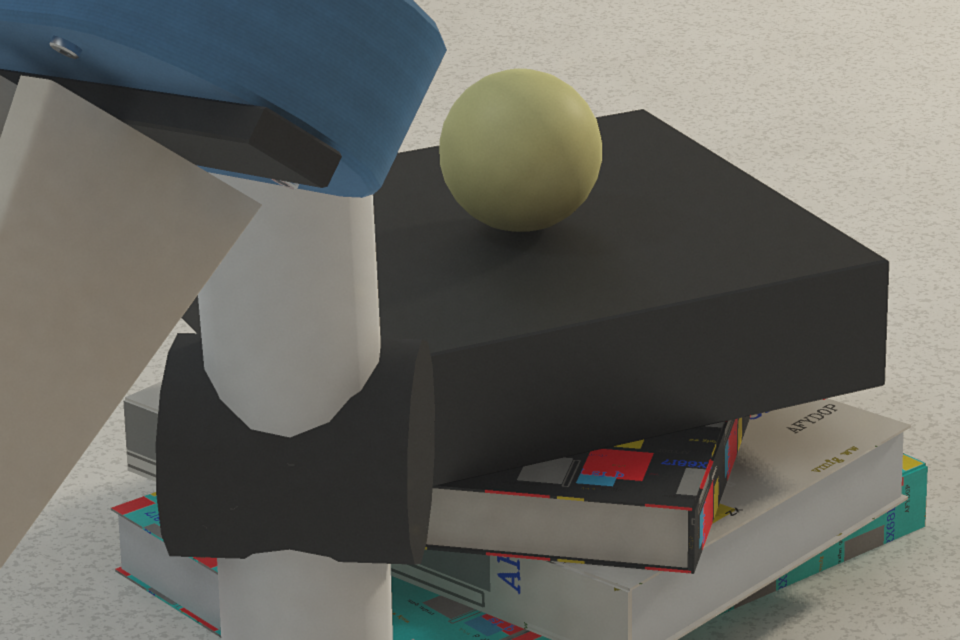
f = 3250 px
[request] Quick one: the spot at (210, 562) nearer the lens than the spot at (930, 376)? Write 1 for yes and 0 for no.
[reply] 1
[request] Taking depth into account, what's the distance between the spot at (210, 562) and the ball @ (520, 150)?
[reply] 180 mm
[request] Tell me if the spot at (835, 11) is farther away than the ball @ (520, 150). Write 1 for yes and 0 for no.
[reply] 1
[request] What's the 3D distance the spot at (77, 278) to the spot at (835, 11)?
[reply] 1310 mm
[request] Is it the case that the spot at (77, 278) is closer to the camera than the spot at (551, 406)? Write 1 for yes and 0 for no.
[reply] 1
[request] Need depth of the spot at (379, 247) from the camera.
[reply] 1126 mm
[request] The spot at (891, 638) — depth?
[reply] 1125 mm
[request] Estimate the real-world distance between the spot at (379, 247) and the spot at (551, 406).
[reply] 98 mm
